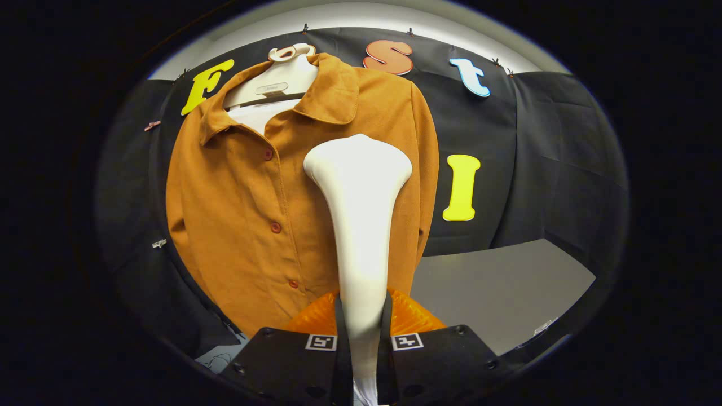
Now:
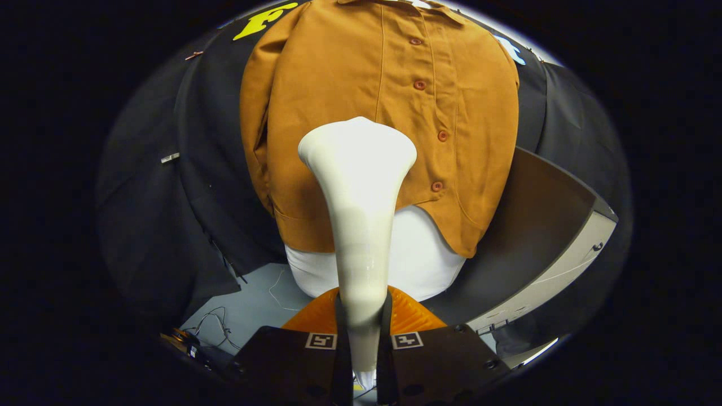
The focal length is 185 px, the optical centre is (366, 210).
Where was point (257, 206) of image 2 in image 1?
hidden
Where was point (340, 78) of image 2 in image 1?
[234, 274]
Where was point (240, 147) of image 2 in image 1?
hidden
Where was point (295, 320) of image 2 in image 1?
on the gripper
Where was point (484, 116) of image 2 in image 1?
hidden
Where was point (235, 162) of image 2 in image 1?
hidden
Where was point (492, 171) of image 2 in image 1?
hidden
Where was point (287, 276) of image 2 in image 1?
hidden
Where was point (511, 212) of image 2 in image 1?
hidden
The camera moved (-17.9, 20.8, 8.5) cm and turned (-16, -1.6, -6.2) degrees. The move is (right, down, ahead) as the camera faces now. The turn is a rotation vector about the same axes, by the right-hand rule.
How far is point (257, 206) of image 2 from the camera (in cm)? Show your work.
Same point in image 1: hidden, so can't triangulate
Depth ≈ 73.0 cm
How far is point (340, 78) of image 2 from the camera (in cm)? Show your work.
Same point in image 1: (234, 274)
Lens distortion: too large to triangulate
Depth ≈ 16.2 cm
